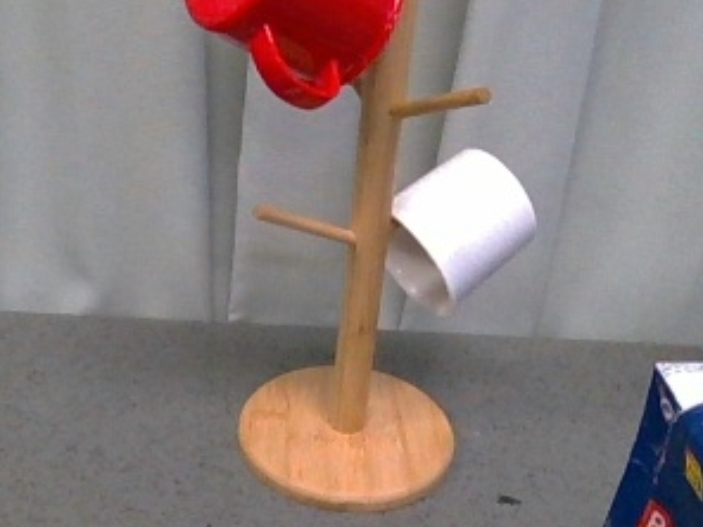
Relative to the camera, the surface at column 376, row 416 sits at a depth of 57.8 cm.
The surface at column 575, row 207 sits 67.3 cm from the camera.
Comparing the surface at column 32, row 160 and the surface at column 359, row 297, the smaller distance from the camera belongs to the surface at column 359, row 297.
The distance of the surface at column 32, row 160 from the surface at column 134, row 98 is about 8.6 cm.
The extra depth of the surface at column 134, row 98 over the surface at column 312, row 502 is 9.2 cm.
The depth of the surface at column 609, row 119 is 64.5 cm.
